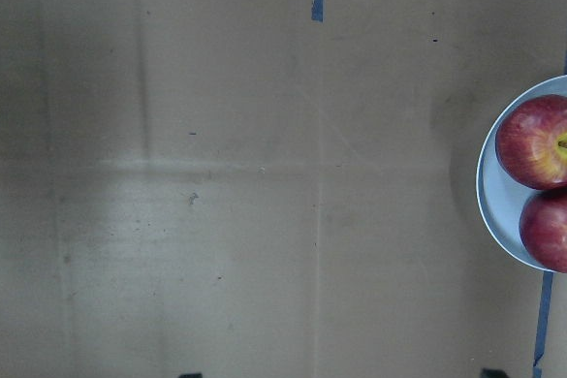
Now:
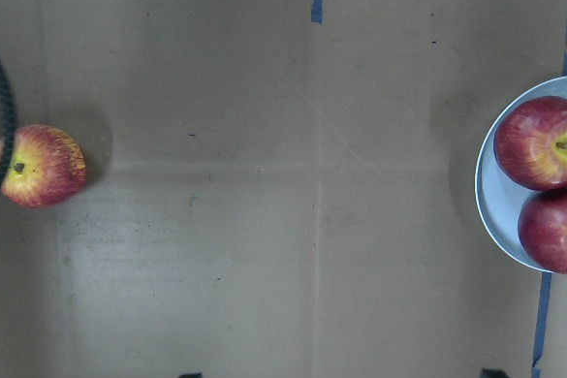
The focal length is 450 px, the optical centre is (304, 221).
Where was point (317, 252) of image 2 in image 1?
[318, 251]
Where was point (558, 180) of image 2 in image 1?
[560, 179]
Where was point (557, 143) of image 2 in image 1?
[559, 142]
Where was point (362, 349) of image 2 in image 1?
[363, 348]
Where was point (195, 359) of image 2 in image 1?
[195, 358]
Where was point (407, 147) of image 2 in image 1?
[408, 146]
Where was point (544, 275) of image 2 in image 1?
[545, 275]
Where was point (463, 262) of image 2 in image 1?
[464, 261]
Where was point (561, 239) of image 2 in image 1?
[563, 239]
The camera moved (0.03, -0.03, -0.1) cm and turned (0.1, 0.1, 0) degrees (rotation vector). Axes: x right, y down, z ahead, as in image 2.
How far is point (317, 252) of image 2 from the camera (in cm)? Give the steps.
Same point in image 1: (318, 251)
Lens distortion: small
Without the rotation = (318, 251) rotated by (-0.1, -0.1, 0) degrees = (317, 252)
Parallax in x = 317 - 317 = 0 px, too small to triangulate
Estimated depth: about 44.2 cm
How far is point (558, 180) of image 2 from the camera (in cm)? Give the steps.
Same point in image 1: (560, 179)
Lens distortion: small
Without the rotation = (560, 179) rotated by (-0.1, -0.1, 0) degrees = (559, 180)
Parallax in x = 559 - 558 = 1 px, too small to triangulate
Estimated depth: about 36.5 cm
